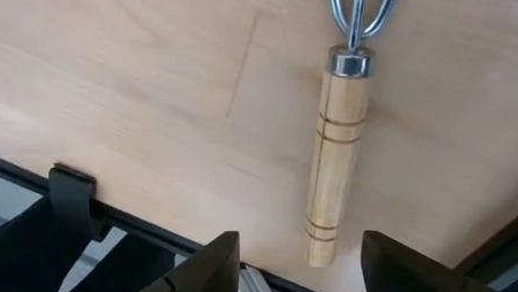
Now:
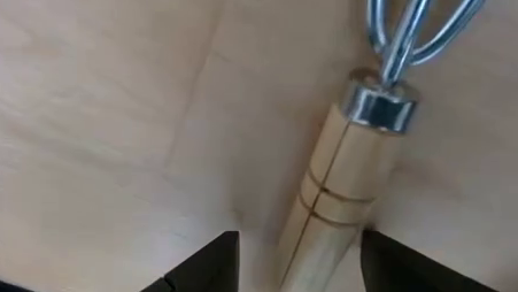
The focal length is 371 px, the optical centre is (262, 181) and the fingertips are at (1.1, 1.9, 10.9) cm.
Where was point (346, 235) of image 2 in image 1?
[347, 149]
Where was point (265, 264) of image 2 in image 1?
[304, 189]
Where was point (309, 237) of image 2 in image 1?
[325, 156]
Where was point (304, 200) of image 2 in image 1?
[318, 130]
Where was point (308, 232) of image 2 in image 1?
[323, 152]
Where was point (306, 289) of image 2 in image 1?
[332, 196]
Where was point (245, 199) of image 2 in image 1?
[284, 143]
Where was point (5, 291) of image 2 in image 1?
[117, 218]
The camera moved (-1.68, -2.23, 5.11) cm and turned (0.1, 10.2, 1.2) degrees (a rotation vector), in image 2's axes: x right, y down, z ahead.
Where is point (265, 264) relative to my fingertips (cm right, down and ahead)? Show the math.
Same point in image 1: (304, 189)
Lens distortion: small
With the camera's turn undone = (304, 189) rotated by (-0.1, -10.2, -1.2) degrees = (238, 189)
Shift in y = 189 - 264 = -75 px
Pixels from centre = 189 - 181 = 8 px
Depth = (focal length * move down - pixels from centre * move ahead) / shift = (371 * (-2.23) - 8 * 5.11) / (-75) = (-827.33 - 40.88) / (-75) = -868.21 / (-75) = 11.6 cm
Right of the camera = (x - centre x) * depth / focal length = (265 - 262) * 11.6 / 371 = 0.1 cm
Down from the camera = (y - centre y) * depth / focal length = (264 - 181) * 11.6 / 371 = 2.6 cm
Offset = (right, down, depth) - fingertips = (0.1, 2.6, 11.6) - (1.1, 1.9, 10.9) = (-1.0, 0.7, 0.7) cm
Is that point where the fingertips would close? yes
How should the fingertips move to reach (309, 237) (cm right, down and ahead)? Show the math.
Same point in image 1: (325, 156)
Lens distortion: small
With the camera's turn undone = (325, 156) rotated by (-0.1, -10.2, -1.2) degrees = (258, 156)
Shift in y = 156 - 237 = -81 px
Pixels from centre = 156 - 181 = -25 px
Depth = (focal length * move down - pixels from centre * move ahead) / shift = (371 * (-2.23) - (-25) * 5.11) / (-81) = (-827.33 - (-127.75)) / (-81) = -699.58 / (-81) = 8.6 cm
Right of the camera = (x - centre x) * depth / focal length = (309 - 262) * 8.6 / 371 = 1.1 cm
Down from the camera = (y - centre y) * depth / focal length = (237 - 181) * 8.6 / 371 = 1.3 cm
Offset = (right, down, depth) - fingertips = (1.1, 1.3, 8.6) - (1.1, 1.9, 10.9) = (0.0, -0.6, -2.3) cm
Is that point where the fingertips would close? maybe
